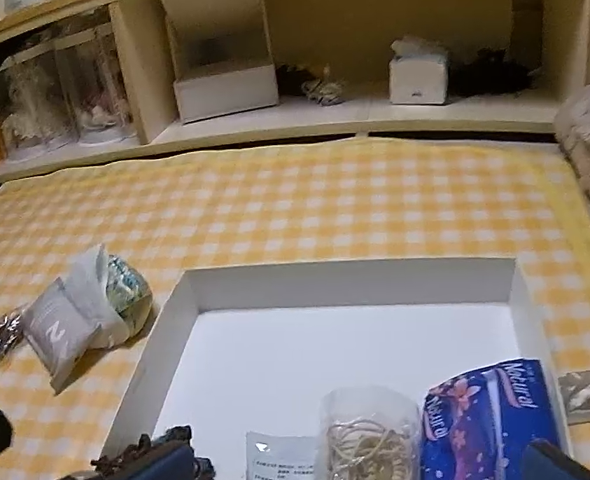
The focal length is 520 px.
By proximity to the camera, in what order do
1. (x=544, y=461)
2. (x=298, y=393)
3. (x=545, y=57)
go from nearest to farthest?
(x=544, y=461), (x=298, y=393), (x=545, y=57)

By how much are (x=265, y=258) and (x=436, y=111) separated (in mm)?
390

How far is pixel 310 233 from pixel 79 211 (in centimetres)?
37.0

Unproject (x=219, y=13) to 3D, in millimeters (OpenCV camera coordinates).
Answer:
(-139, -395, 842)

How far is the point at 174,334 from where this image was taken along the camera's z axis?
46.4cm

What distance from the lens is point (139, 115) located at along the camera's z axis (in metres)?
0.808

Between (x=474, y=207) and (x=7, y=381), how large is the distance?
0.559m

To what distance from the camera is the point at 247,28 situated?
881 millimetres

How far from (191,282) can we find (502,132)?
52.2 centimetres

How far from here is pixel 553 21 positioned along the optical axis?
0.760 m

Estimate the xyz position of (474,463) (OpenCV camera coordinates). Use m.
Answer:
(0.105, 0.131, 0.274)

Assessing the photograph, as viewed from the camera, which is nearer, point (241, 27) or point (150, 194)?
point (150, 194)

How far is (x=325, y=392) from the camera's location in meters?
0.404

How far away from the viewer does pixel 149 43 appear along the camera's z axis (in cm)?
80.4

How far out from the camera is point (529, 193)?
58.9 centimetres

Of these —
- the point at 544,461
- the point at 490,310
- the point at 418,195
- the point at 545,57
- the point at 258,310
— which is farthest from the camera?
the point at 545,57

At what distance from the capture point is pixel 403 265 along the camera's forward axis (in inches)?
18.01

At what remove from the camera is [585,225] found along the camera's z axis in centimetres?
52.4

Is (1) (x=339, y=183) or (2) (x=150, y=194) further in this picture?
(2) (x=150, y=194)

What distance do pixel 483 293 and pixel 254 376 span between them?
219 mm

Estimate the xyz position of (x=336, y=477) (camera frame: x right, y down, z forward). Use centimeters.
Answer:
(2.4, 14.9, 30.3)

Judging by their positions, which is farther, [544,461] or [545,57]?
[545,57]

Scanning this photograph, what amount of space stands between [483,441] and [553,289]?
9.38 inches
